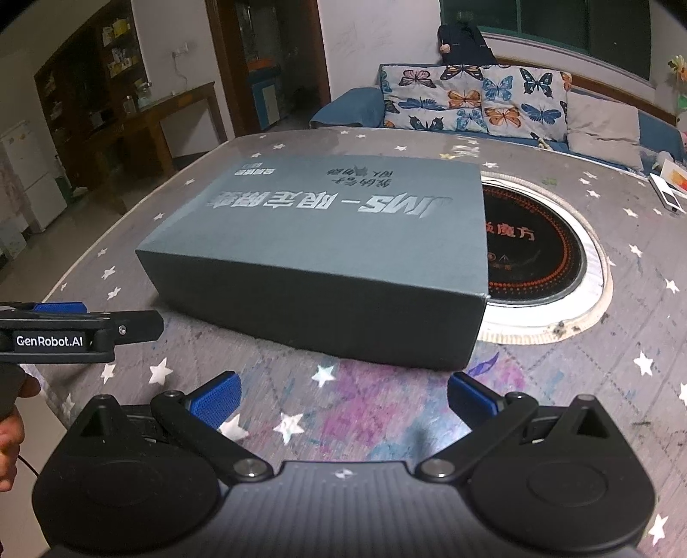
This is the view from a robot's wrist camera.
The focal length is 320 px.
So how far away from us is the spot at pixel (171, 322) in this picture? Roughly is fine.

11 in

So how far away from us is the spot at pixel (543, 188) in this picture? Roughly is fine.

15 in

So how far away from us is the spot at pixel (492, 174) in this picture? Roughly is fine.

16 in

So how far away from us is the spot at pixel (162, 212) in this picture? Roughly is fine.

18 in

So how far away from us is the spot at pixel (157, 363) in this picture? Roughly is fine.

9 in

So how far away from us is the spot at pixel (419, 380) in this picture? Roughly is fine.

8 in

